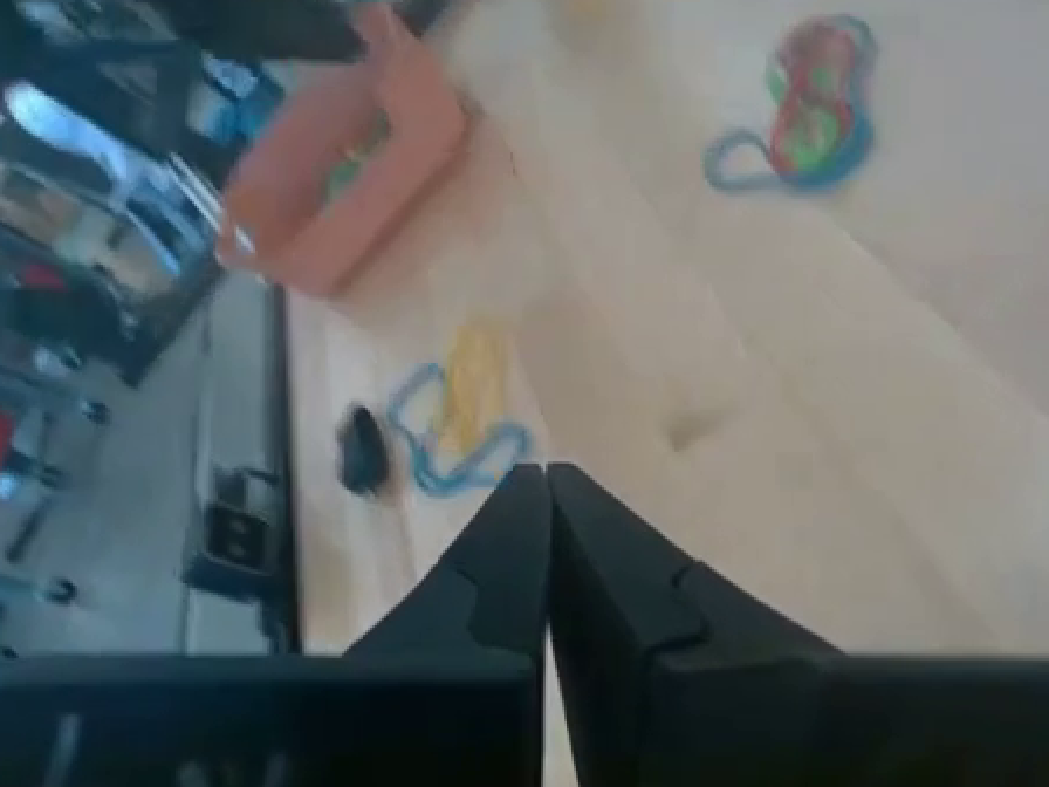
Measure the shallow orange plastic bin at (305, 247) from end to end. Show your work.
Actual size ≈ 19.2 cm
Endpoints: (258, 270), (432, 53)
Size in the image = √((432 - 258)² + (270 - 53)²) = 278 px
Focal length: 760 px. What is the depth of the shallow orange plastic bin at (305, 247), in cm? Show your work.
Distance from the camera = focal length × actual size / size in the image = 760 × 19.2 / 278 = 52.5 cm
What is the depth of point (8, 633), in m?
3.773
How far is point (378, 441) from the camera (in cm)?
43.2
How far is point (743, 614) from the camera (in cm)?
6.4
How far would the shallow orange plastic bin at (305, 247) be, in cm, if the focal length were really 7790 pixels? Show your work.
Distance from the camera = focal length × actual size / size in the image = 7790 × 19.2 / 278 = 538.0 cm
